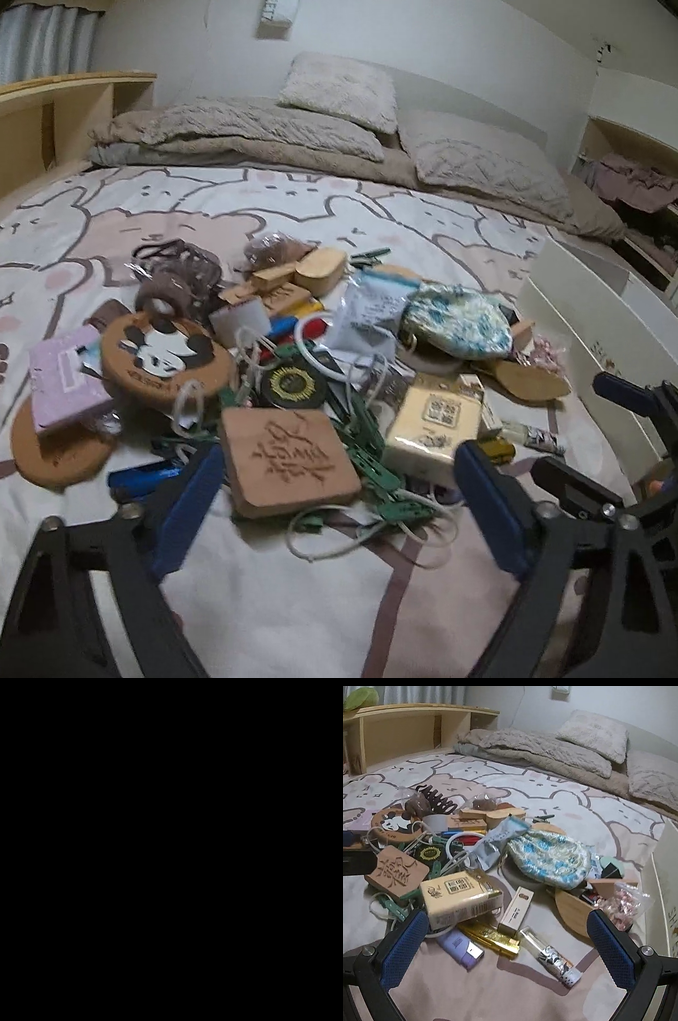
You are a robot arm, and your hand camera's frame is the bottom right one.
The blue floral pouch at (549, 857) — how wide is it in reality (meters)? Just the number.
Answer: 0.111
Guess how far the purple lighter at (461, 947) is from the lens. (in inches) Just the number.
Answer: 6.1
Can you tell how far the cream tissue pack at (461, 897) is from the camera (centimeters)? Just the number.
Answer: 16.5
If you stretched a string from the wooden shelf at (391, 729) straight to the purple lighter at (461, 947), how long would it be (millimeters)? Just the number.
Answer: 1124
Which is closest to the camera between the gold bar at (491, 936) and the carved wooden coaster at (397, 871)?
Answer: gold bar
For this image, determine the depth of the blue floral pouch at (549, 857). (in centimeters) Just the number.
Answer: 23.2
